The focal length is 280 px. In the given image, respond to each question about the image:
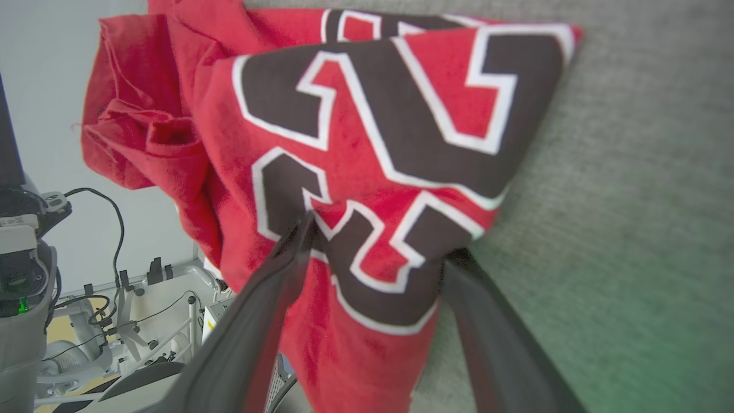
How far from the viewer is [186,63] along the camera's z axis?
0.128m

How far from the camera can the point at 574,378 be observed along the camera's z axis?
0.227 ft

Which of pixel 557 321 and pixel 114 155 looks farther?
pixel 114 155

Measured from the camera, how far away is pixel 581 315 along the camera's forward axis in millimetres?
65

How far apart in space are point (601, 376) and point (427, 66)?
0.282ft

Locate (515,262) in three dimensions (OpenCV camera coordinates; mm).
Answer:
(39, 16, 72)

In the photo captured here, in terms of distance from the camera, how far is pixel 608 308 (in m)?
0.061

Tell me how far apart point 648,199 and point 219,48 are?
151 mm

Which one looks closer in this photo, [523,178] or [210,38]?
[523,178]

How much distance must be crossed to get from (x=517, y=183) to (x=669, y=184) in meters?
0.027

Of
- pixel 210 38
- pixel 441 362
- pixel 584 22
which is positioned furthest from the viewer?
pixel 210 38

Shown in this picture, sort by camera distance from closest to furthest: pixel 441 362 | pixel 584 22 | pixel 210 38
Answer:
1. pixel 584 22
2. pixel 441 362
3. pixel 210 38

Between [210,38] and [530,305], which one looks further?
[210,38]

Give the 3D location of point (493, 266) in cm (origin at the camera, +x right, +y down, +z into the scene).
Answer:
(3.5, 1.8, 7.6)

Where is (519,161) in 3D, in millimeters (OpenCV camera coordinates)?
(35, -9, 63)

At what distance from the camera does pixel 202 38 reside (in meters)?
0.123

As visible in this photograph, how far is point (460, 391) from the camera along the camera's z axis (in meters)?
0.096

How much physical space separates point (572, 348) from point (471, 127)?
0.199 feet

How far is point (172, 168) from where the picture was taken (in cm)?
12.8

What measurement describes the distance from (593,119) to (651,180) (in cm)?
1.6

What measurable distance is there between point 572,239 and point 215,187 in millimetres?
148

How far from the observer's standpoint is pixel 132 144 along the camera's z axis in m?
0.127

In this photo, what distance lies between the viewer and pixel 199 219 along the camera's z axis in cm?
14.7
